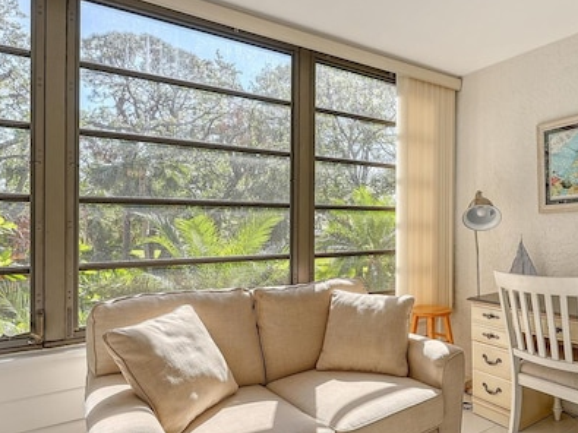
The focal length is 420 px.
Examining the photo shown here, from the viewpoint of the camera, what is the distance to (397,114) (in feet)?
10.4

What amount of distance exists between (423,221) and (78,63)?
241 cm

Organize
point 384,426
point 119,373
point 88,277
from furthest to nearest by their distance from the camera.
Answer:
point 88,277 > point 119,373 > point 384,426

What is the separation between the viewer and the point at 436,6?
2.34 metres

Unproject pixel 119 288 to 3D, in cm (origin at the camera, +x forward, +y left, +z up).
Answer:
(244, 88, -39)

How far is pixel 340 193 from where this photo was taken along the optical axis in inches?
121

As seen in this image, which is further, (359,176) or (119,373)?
(359,176)

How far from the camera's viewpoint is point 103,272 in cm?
240

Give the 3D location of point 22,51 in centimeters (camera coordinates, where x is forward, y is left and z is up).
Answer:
(226, 123, 78)

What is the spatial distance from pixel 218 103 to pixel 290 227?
894 millimetres

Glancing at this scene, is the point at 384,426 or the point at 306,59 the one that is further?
the point at 306,59

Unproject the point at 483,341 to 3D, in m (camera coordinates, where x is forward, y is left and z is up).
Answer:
(2.49, -1.23, -0.79)

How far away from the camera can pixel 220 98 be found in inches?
106

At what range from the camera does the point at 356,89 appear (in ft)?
10.3

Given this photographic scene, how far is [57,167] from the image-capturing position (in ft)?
7.45

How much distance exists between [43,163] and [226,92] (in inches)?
40.6

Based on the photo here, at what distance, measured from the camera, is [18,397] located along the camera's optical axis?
2.11 metres

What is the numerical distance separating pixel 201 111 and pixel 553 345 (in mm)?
2340

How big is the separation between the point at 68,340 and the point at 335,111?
6.93ft

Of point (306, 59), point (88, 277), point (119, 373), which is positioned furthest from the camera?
point (306, 59)

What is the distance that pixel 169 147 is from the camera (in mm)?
2559

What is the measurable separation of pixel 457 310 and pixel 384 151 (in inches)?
57.7

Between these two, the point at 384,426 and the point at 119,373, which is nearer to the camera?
the point at 384,426
